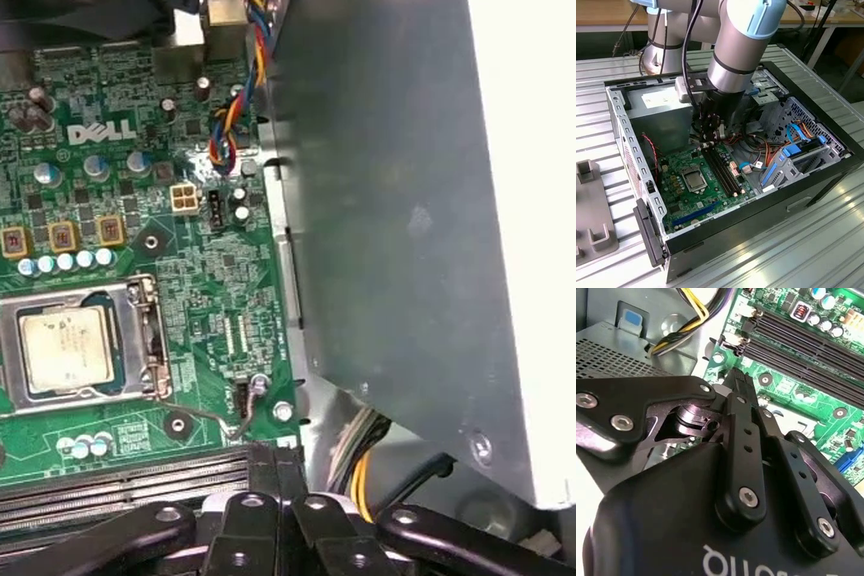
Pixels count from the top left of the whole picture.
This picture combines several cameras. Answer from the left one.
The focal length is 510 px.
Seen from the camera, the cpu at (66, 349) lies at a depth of 7.9 inches.
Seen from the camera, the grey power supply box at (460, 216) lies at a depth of 3.4 inches.
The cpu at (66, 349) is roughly 1.3 inches across.
